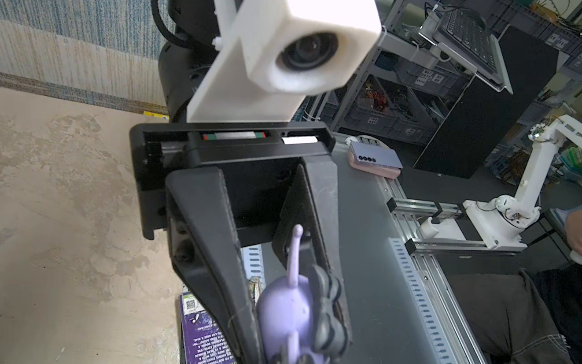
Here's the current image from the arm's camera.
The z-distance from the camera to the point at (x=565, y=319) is 694 mm.
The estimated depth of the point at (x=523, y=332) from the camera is 719 mm.
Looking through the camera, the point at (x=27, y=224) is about 457 mm away.
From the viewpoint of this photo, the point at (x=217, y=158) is 129 mm away.
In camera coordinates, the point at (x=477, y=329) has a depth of 756 mm.
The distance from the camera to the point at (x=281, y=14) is 73 mm.
